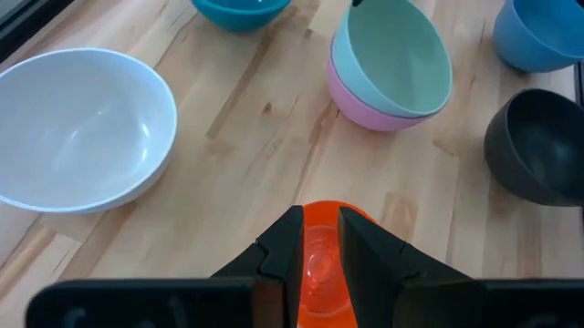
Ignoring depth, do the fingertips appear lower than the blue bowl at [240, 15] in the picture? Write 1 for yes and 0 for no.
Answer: 1.
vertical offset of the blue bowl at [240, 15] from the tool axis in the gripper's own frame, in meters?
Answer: Up 0.103 m.
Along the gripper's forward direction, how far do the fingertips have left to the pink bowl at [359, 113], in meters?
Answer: 0.236 m.
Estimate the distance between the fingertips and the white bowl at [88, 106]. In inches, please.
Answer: 11.7 in.
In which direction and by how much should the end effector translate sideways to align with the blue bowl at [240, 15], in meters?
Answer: Left 0.072 m.
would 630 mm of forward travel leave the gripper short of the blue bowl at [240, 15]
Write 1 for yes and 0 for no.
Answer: 0
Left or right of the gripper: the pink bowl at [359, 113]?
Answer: Right.
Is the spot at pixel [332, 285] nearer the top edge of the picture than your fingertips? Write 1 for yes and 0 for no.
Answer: 0.
